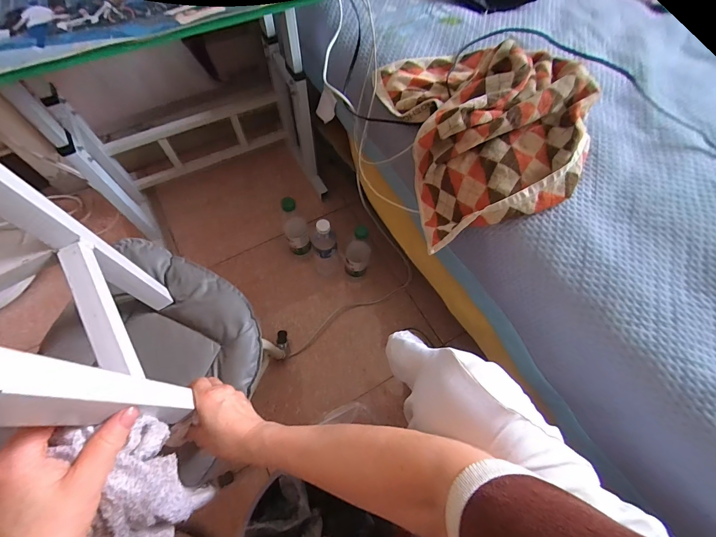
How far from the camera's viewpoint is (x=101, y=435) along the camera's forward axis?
0.263 meters

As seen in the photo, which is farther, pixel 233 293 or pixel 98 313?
pixel 233 293

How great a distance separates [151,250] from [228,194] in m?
0.506

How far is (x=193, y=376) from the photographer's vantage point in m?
0.523

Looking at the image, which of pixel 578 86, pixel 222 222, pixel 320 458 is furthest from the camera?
pixel 222 222

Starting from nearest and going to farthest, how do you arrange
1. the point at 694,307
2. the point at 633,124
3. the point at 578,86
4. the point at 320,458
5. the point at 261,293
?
1. the point at 320,458
2. the point at 694,307
3. the point at 578,86
4. the point at 633,124
5. the point at 261,293

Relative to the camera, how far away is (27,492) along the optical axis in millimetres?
223

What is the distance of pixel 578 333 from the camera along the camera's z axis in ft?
1.516

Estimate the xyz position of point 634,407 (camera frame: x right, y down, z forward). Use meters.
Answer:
(0.357, 0.180, 0.429)

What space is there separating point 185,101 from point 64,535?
1.064 metres

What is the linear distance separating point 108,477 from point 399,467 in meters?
0.234

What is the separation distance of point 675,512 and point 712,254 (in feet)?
1.109

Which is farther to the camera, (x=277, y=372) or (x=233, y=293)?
(x=277, y=372)

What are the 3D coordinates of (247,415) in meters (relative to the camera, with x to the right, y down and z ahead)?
(-0.136, 0.181, 0.409)

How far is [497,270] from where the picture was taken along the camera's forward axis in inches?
20.94

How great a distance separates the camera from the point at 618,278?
441mm

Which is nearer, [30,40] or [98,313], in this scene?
[98,313]

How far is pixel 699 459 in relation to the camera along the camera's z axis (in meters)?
0.386

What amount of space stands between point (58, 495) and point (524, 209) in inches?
22.36

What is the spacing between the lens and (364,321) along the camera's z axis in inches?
34.34

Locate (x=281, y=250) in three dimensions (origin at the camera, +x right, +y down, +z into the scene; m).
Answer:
(-0.225, -0.053, 0.974)

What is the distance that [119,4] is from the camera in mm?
470

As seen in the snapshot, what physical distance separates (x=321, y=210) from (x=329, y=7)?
0.505 meters
